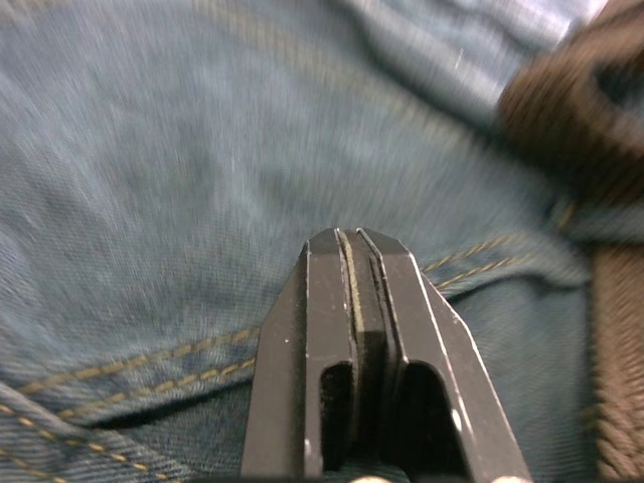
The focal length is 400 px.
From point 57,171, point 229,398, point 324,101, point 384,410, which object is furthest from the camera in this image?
point 324,101

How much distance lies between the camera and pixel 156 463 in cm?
7.3

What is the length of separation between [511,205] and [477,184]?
0.041ft

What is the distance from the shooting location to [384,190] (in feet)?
0.394

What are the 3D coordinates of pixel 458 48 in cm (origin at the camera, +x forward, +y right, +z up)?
(17.4, 6.2, 8.5)

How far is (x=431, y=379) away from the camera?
0.054 metres

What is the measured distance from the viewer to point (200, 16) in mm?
154

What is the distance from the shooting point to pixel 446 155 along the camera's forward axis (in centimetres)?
13.5

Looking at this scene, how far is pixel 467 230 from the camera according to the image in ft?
0.377

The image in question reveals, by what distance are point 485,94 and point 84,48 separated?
14.4 cm

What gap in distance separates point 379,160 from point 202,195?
5.6 cm

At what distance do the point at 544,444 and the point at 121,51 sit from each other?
16.6 cm

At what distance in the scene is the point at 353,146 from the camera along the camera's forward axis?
12.9cm

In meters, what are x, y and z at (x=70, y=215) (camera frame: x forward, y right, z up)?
(0.097, -0.061, 0.006)

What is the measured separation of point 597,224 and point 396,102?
3.07 inches

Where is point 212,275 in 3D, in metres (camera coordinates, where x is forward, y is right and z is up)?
(0.094, -0.025, -0.008)

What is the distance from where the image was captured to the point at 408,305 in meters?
0.062

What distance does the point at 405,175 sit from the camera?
12.5 centimetres

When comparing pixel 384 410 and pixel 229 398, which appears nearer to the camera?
pixel 384 410

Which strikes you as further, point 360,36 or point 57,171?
point 360,36

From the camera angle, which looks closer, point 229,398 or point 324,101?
point 229,398

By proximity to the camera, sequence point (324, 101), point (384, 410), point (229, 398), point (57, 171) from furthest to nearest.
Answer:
point (324, 101) → point (57, 171) → point (229, 398) → point (384, 410)
